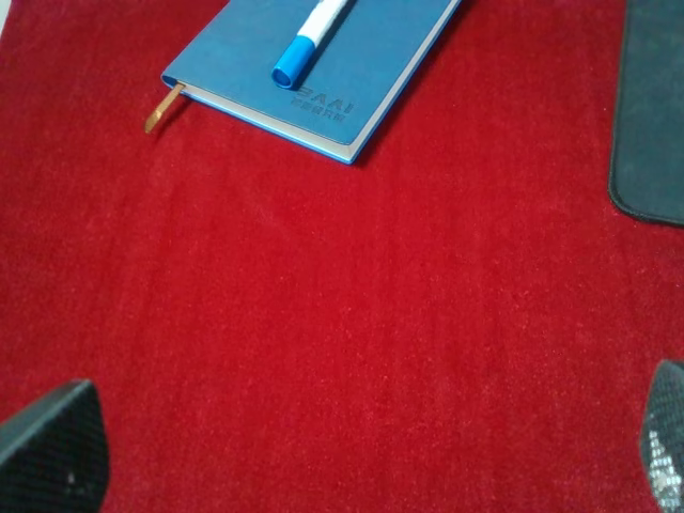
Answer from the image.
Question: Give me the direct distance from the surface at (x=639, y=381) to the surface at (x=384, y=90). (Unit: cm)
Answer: 25.0 cm

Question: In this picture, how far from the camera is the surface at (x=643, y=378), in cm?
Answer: 35.7 cm

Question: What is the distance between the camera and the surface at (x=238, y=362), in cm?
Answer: 38.0 cm

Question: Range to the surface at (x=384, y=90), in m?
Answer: 0.463 m

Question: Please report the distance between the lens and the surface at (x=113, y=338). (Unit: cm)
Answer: 39.6 cm

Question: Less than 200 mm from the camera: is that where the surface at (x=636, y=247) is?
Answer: no

